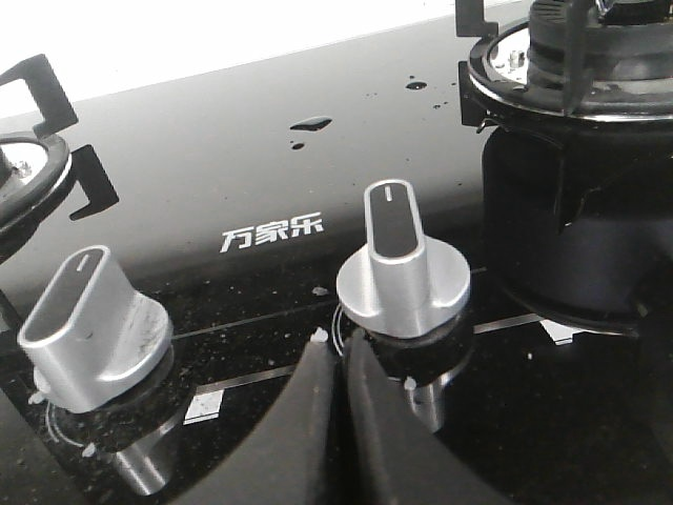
between the point at column 542, row 468 and the point at column 490, row 98 which is further from camera
The point at column 490, row 98.
between the silver control knob at pixel column 401, row 274 and the point at column 536, row 314 which is further from camera
The point at column 536, row 314.
between the point at column 650, row 306 and the point at column 203, row 334 which is further from camera
The point at column 203, row 334.
